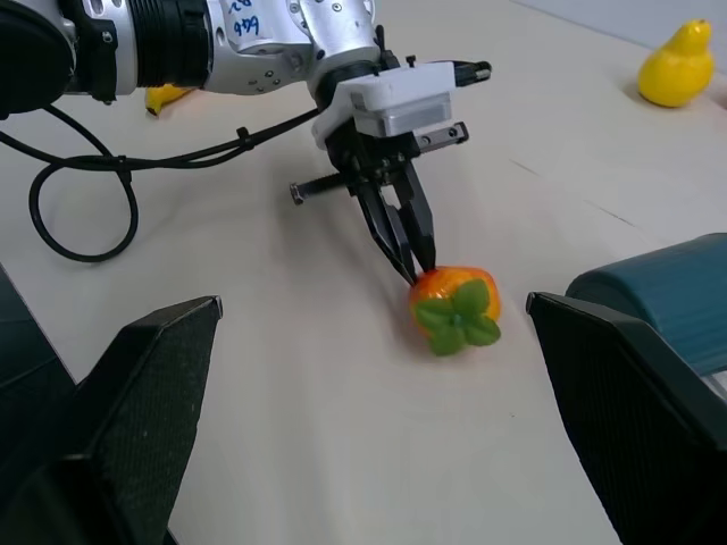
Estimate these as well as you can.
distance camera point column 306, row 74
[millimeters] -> Looks like 275 mm.
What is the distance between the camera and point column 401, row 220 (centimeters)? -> Approximately 28.3 cm.
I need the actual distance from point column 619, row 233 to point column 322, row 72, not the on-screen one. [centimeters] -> Around 25.6 cm.
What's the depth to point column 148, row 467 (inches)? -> It's roughly 2.6 in from the lens.
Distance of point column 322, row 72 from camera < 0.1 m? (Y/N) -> N
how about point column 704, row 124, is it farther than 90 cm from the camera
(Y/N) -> N
